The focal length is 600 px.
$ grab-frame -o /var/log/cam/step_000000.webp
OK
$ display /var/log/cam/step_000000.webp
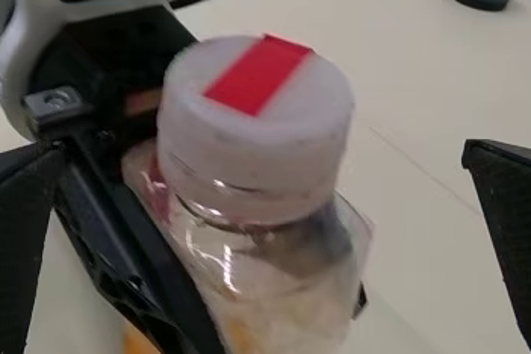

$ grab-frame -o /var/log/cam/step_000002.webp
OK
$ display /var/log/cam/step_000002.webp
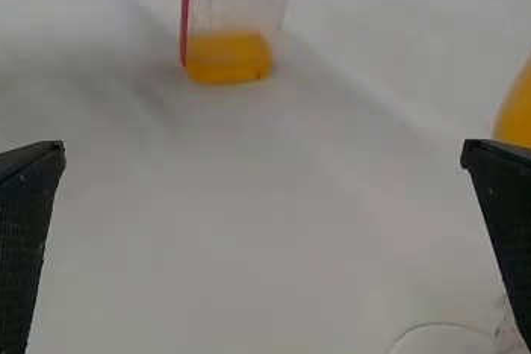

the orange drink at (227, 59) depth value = 36.8 centimeters.
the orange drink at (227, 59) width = 3.2 centimeters.
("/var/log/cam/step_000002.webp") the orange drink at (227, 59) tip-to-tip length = 5.4 centimeters.
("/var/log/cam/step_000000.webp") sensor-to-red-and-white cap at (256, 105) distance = 11.6 centimeters.
